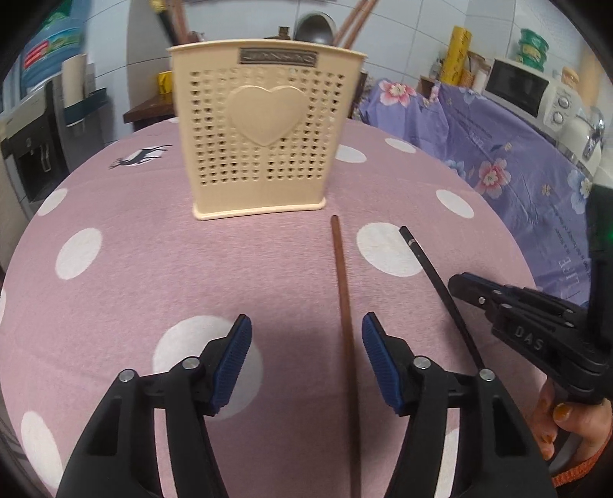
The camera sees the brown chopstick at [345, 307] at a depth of 16 centimeters.
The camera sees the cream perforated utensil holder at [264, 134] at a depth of 16 centimeters.
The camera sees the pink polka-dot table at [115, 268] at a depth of 15 centimeters.
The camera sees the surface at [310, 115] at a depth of 16 centimeters.
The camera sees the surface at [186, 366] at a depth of 7 centimeters.
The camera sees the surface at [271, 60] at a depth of 11 centimeters.
